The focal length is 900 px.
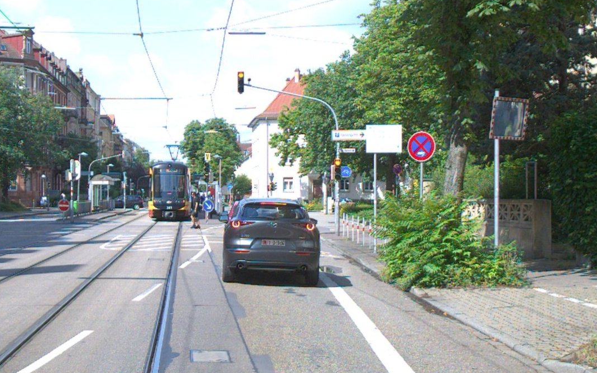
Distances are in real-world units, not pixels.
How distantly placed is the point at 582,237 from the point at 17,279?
11549 millimetres

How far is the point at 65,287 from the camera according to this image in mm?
14916

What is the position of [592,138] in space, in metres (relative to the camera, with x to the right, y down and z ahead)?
(5.96, -0.92, 18.73)

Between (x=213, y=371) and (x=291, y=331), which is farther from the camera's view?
(x=291, y=331)

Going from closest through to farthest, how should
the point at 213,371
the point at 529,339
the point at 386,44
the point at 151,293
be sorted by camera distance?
the point at 213,371 → the point at 529,339 → the point at 151,293 → the point at 386,44

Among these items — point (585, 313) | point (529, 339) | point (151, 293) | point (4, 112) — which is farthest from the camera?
point (4, 112)

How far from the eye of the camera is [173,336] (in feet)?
32.7

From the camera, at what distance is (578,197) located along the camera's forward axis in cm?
1917

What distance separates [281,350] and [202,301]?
4.25 metres

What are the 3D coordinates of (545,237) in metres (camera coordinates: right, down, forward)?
(6.02, 1.19, 22.45)

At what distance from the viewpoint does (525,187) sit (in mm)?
24515

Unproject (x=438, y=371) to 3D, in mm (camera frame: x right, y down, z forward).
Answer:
(1305, 1651, 8505)

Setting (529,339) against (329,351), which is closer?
(329,351)

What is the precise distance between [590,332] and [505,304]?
336 cm

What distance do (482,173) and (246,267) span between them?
14853mm

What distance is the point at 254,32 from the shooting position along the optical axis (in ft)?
134

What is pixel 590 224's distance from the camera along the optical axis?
18932mm

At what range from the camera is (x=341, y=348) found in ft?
31.1

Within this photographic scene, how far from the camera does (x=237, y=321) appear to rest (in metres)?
11.3

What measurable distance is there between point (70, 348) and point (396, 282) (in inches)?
374

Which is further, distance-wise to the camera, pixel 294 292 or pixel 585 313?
pixel 294 292

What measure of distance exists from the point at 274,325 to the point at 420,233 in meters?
6.76

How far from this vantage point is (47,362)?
8210 millimetres
